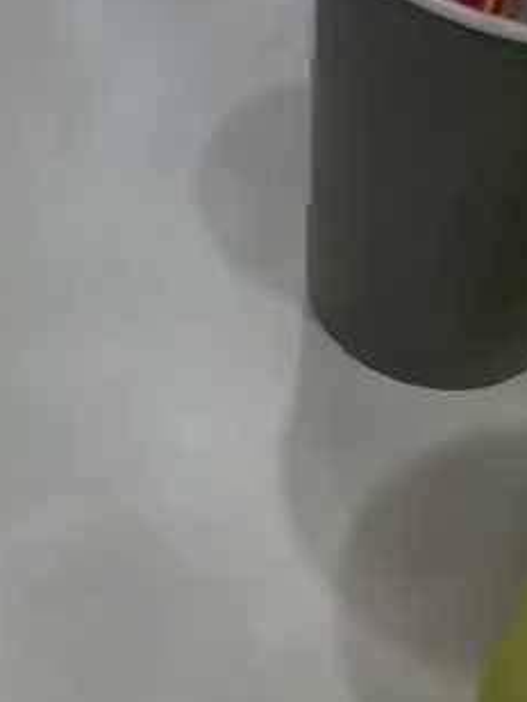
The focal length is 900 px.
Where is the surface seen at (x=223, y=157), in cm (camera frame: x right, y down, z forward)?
(-2.7, -12.4, 61.4)

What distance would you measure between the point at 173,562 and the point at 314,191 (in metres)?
0.203

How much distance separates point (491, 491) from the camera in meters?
0.469

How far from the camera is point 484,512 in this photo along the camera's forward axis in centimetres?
46.1

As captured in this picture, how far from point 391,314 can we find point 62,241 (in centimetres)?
21.1

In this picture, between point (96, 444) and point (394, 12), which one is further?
point (96, 444)

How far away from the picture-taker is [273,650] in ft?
1.326

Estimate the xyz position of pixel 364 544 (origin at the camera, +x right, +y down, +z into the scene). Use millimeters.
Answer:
(51, 97, 444)

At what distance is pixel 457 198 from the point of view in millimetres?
396

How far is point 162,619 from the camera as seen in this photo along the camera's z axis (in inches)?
16.08

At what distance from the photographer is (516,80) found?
13.45 inches

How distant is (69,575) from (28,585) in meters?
0.020

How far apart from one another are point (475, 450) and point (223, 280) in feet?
0.583

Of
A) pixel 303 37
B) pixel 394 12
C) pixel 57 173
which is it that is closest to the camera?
pixel 394 12

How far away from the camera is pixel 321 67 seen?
16.33 inches

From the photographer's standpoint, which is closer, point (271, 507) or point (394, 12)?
point (394, 12)

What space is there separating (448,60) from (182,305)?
0.229m

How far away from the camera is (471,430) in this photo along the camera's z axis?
493 mm

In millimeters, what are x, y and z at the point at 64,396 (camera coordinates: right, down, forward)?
(-108, 25, 482)

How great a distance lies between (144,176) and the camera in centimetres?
59.7

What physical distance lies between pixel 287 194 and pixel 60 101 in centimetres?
17.4

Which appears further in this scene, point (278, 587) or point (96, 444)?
point (96, 444)

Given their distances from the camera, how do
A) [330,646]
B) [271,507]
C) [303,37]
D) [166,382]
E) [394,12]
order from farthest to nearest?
1. [303,37]
2. [166,382]
3. [271,507]
4. [330,646]
5. [394,12]
